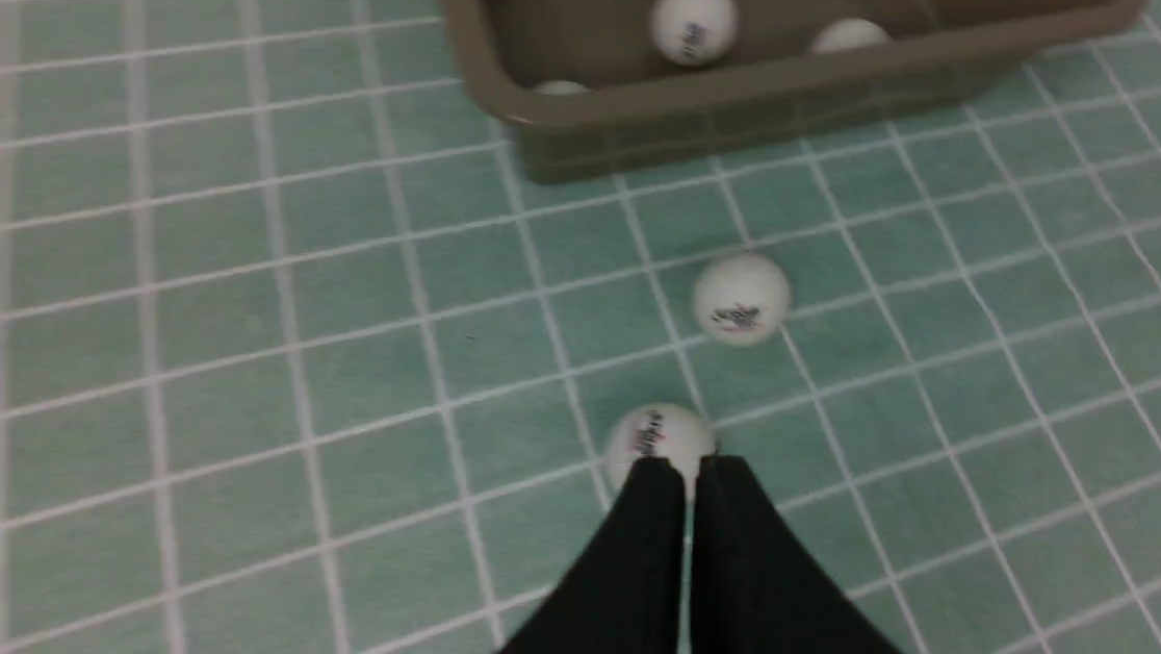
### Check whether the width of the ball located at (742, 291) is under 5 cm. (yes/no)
yes

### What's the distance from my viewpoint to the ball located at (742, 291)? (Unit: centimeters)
34.0

